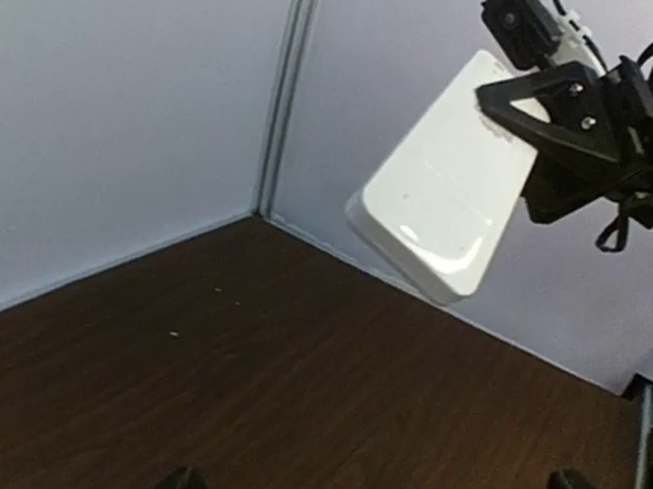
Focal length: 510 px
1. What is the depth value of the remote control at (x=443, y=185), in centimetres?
18.7
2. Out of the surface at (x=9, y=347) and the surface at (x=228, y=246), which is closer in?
surface at (x=9, y=347)
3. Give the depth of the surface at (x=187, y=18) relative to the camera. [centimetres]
63.2
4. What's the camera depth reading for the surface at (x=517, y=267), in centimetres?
72.7
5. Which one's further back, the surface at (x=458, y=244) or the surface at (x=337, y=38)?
surface at (x=337, y=38)
